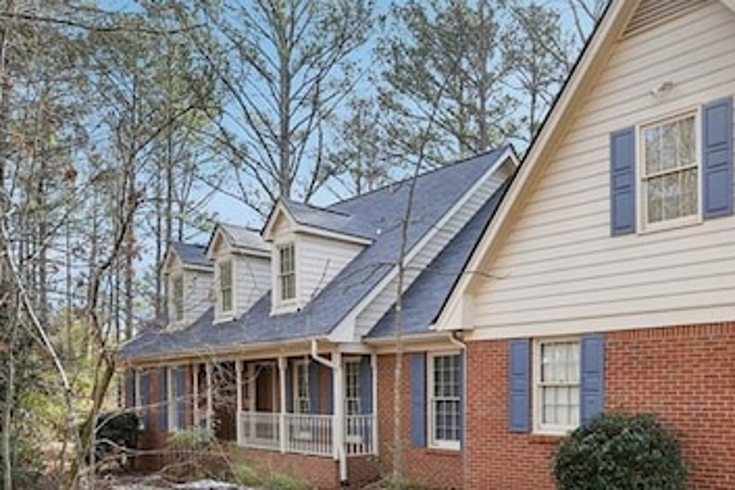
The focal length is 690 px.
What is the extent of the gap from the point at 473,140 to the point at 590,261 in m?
13.9

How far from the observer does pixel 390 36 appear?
23.2 metres

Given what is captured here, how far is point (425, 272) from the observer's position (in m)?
14.7

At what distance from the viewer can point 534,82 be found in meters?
21.1

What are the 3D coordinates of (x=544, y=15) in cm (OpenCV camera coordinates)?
(530, -672, 2063)

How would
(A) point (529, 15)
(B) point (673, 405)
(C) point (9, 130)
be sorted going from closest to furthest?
(B) point (673, 405) → (C) point (9, 130) → (A) point (529, 15)

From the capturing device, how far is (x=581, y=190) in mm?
9067

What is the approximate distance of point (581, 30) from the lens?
61.0ft

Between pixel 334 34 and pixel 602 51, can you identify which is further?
pixel 334 34

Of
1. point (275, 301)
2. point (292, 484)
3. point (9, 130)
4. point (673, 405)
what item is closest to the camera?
point (292, 484)

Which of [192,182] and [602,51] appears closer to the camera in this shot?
[602,51]

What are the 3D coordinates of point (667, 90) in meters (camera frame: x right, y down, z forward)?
(3.66, -1.88, 8.20)

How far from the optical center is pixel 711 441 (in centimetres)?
730

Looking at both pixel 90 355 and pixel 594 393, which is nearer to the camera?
pixel 594 393

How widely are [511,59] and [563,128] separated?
42.4 ft

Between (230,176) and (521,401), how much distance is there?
1657 cm

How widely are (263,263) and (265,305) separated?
1.43 metres

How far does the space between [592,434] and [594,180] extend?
11.1ft

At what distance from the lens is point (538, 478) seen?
30.1 feet

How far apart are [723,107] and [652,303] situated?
2413 mm

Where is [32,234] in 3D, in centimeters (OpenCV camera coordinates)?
(-429, -8, 993)

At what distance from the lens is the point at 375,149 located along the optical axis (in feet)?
78.0

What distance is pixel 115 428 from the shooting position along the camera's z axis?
18731 mm
